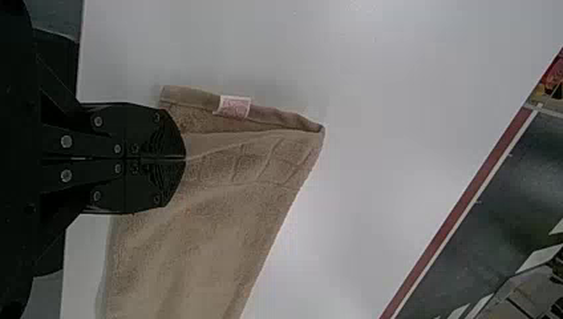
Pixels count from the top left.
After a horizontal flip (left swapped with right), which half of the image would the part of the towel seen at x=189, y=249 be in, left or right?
right
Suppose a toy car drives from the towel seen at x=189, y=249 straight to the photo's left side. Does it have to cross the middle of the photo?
no
